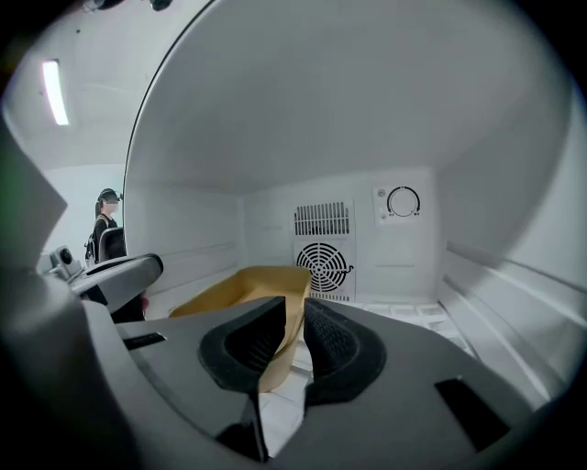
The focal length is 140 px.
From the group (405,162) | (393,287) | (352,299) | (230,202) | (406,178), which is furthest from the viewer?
(230,202)

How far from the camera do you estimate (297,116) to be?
0.075 metres

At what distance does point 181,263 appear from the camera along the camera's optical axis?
179 mm

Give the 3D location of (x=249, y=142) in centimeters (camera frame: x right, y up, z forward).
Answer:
(-3.6, 7.6, 10.2)

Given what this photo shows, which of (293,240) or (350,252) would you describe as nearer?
(350,252)

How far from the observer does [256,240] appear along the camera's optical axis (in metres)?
0.278

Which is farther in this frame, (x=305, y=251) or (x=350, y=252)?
(x=305, y=251)

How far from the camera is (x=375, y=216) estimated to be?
17.5 centimetres

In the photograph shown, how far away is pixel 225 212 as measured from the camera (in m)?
0.255

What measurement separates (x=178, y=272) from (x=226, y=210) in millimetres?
140

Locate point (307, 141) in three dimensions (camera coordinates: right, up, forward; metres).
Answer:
(0.013, 0.079, 0.107)

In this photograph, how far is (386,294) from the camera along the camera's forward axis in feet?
0.583

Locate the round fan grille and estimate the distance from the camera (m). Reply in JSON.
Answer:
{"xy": [324, 265], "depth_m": 0.218}

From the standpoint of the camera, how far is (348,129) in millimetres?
88

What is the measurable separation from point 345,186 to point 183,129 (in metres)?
0.194

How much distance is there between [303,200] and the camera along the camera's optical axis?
0.730 feet

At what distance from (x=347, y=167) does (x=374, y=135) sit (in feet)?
0.221

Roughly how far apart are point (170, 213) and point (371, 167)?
0.285 metres
